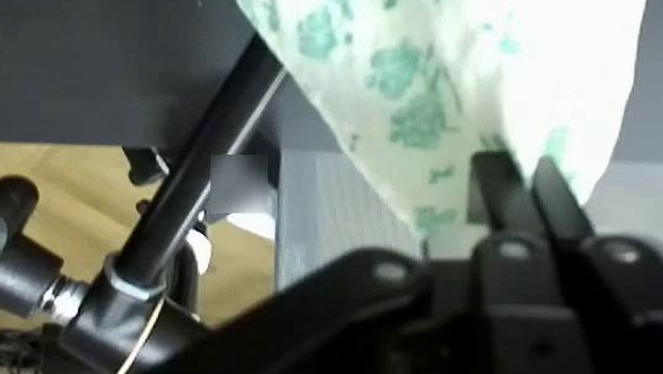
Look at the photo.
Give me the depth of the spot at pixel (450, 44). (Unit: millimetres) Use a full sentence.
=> The distance between the lens and the spot at pixel (450, 44) is 168 mm.
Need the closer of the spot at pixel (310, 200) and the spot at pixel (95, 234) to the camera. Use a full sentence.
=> Between the spot at pixel (310, 200) and the spot at pixel (95, 234), the one more in the foreground is the spot at pixel (310, 200).
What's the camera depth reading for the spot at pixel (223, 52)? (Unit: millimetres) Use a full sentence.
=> Measured from the camera, the spot at pixel (223, 52) is 561 mm away.
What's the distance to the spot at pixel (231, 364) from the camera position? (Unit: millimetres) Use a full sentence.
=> The distance between the lens and the spot at pixel (231, 364) is 103 mm.
